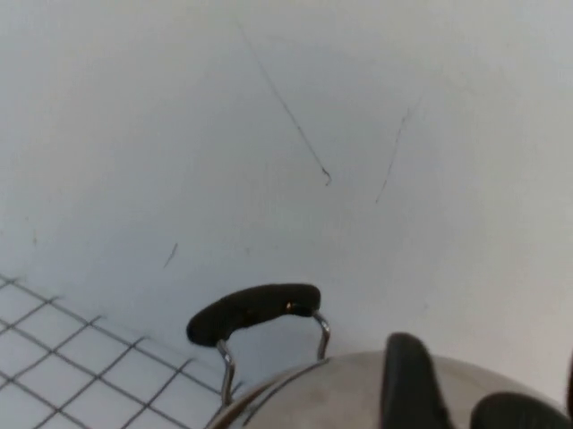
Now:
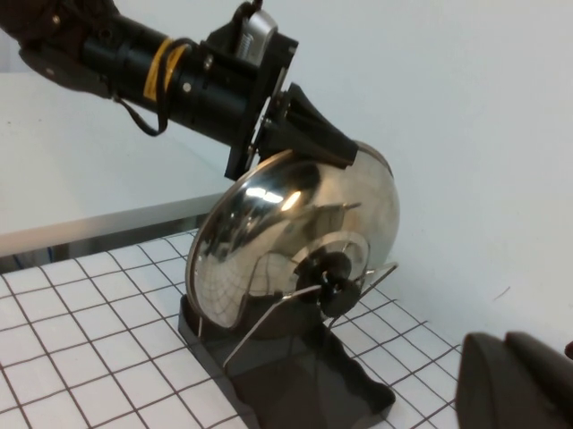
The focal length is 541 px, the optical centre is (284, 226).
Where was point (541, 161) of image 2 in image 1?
[144, 63]
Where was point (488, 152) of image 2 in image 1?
[82, 64]
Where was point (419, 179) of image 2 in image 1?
[18, 123]
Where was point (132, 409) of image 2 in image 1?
out of view
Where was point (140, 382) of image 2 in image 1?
out of view
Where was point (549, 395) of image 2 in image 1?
on the gripper
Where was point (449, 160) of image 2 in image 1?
[43, 87]
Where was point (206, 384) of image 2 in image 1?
out of view
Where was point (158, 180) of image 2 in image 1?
out of view
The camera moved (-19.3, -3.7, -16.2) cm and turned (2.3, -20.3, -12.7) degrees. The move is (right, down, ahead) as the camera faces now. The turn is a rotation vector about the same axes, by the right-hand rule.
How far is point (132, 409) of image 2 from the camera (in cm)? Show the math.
In image 1: out of view, so can't triangulate
Depth by eye ~ 48.5 cm
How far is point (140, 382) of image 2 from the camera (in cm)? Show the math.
In image 1: out of view, so can't triangulate
Depth by eye ~ 51.7 cm
